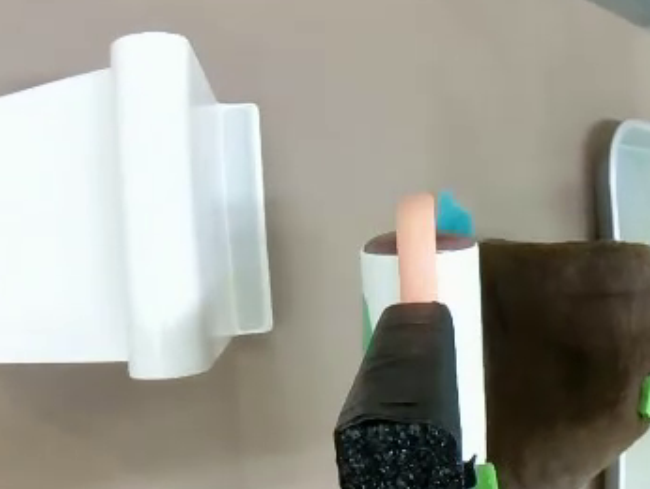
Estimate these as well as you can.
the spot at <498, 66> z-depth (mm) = 440
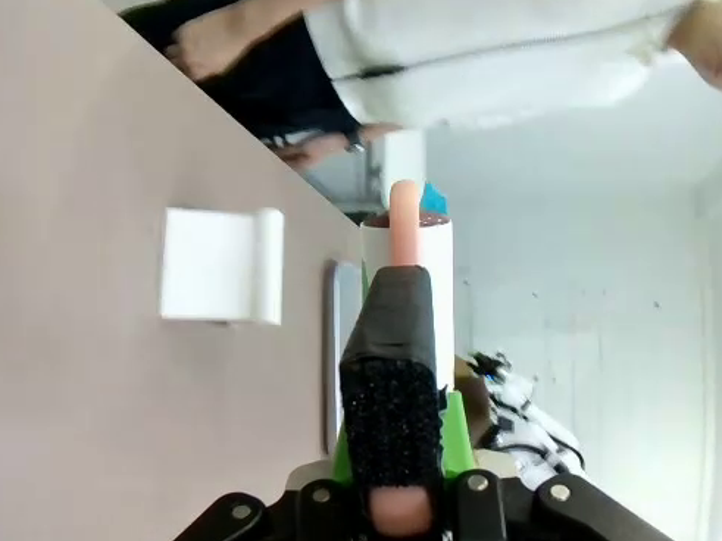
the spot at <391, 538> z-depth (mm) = 107
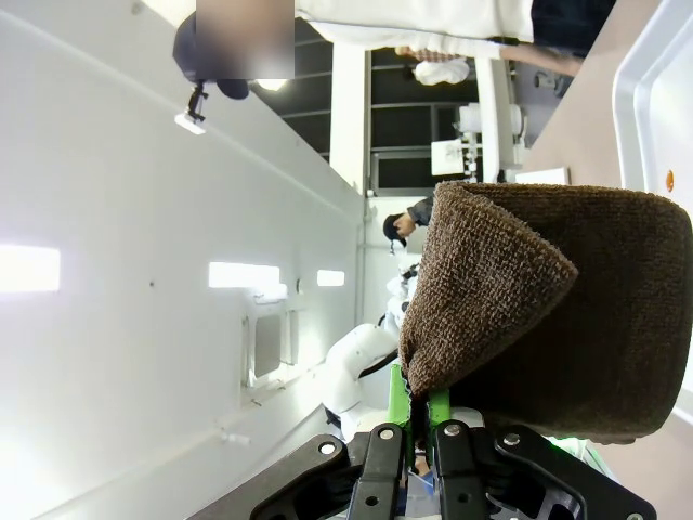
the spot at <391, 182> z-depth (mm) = 6438
